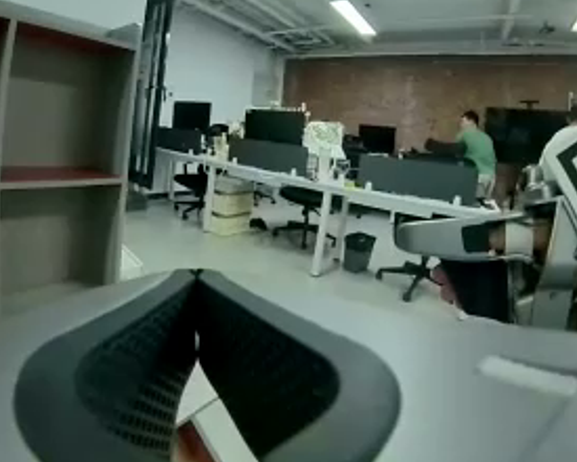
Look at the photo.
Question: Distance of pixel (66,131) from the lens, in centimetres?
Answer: Estimated at 52.7 cm.

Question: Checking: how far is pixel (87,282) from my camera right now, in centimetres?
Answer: It's roughly 66.7 cm from the lens.

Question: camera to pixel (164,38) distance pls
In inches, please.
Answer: Around 109.4 in.

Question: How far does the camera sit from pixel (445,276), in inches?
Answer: 10.7 in, roughly.

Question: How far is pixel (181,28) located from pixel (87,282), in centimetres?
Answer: Just about 377.6 cm.

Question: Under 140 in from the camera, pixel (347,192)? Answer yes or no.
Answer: Yes

